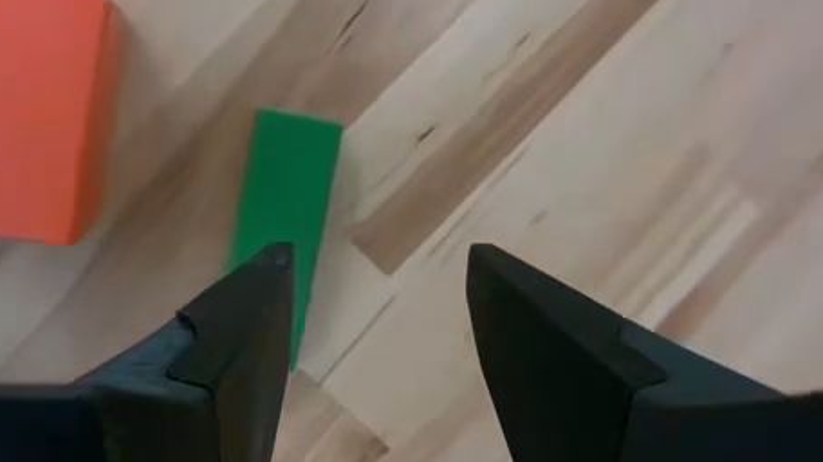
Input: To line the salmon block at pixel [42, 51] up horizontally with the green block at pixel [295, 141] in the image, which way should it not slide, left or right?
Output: Left.
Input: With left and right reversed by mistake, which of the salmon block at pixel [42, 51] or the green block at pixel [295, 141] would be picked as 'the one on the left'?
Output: The green block.
